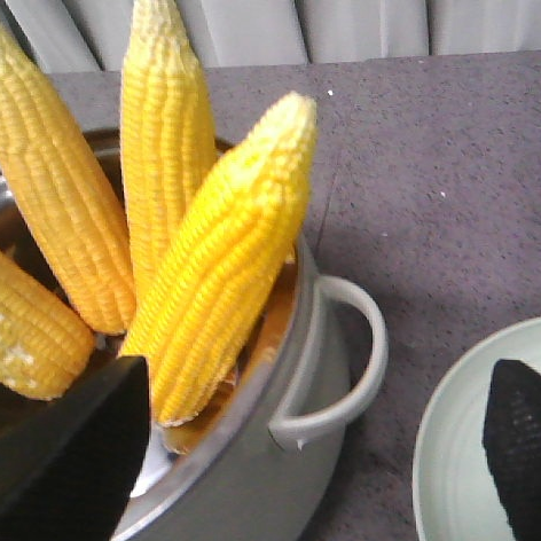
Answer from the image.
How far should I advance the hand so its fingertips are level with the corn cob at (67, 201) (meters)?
0.188
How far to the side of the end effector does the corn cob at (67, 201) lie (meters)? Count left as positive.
0.130
